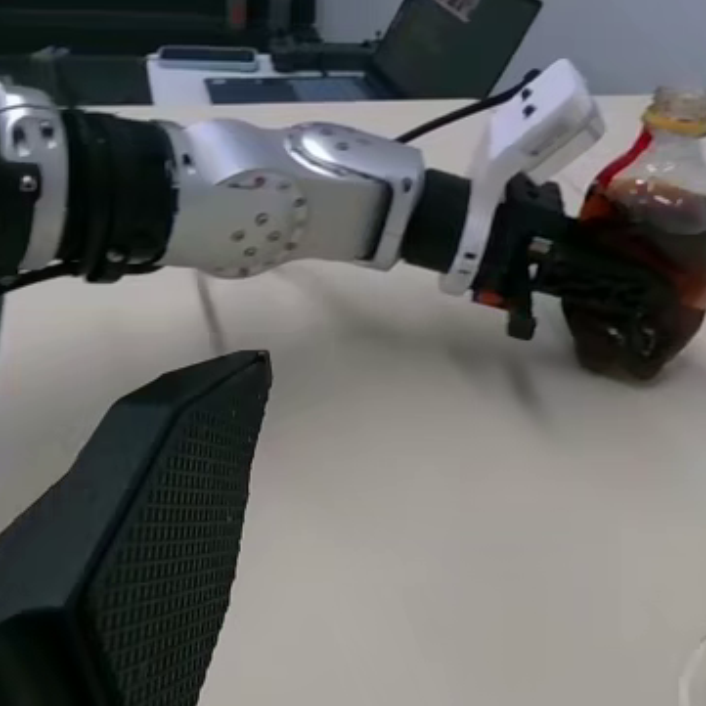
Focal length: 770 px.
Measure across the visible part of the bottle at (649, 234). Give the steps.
Actual size ~ 15.0 cm
Endpoints: (624, 379), (675, 90)
Apparent size = sqrt((675 - 624)**2 + (379 - 90)**2) = 293 px
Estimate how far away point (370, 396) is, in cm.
36.8
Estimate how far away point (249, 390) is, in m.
0.094
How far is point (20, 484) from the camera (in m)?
0.303
